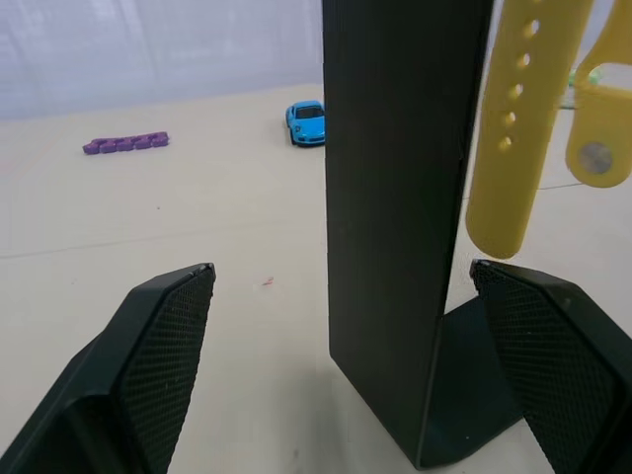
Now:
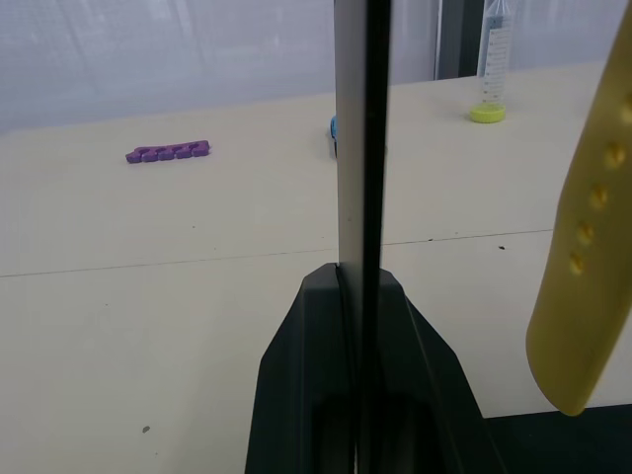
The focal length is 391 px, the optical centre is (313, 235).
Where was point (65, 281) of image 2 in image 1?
[34, 259]
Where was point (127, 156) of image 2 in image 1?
[85, 147]
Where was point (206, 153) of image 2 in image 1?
[166, 144]
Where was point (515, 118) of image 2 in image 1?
hidden
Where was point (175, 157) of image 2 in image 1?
[134, 148]
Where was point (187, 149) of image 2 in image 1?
[146, 140]
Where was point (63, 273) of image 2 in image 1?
[31, 252]
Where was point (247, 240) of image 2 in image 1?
[213, 212]
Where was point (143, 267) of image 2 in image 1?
[113, 241]
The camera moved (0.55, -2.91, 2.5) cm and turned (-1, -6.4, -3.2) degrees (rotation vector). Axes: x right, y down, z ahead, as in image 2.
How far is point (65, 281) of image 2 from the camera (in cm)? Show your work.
In image 1: (34, 259)
Lens distortion: small
With the camera's turn undone = (34, 259) rotated by (1, 6.4, 3.2) degrees = (95, 237)
Disparity in y = 237 − 281 = -44 px
Pixels from centre = 237 − 235 = 2 px
Depth = (focal length × move down − pixels from centre × move ahead) / disparity = (391 × (-2.91) − 2 × 2.5) / (-44) = (-1137.81 − 5) / (-44) = -1142.81 / (-44) = 26.0 cm
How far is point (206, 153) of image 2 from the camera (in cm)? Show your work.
In image 1: (166, 144)
Lens distortion: small
With the camera's turn undone = (166, 144) rotated by (1, 6.4, 3.2) degrees = (219, 133)
Disparity in y = 133 − 153 = -20 px
Pixels from centre = 133 − 235 = -102 px
Depth = (focal length × move down − pixels from centre × move ahead) / disparity = (391 × (-2.91) − (-102) × 2.5) / (-20) = (-1137.81 − (-255)) / (-20) = -882.81 / (-20) = 44.1 cm
